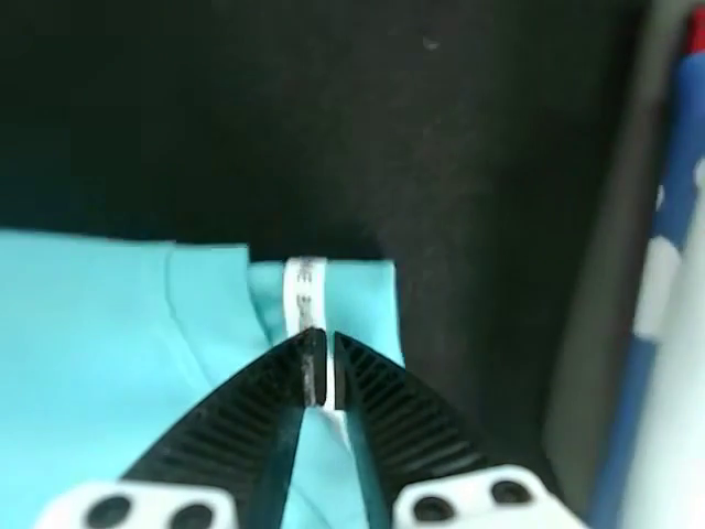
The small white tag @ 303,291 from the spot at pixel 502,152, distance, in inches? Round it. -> About 3 inches.
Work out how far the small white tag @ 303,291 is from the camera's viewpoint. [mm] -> About 143 millimeters.
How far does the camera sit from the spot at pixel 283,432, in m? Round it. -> About 0.10 meters.
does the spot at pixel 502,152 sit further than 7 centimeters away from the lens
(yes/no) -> Yes.
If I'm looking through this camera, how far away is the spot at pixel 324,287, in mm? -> About 143 millimeters.
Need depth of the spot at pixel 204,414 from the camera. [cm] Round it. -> About 10 centimeters.
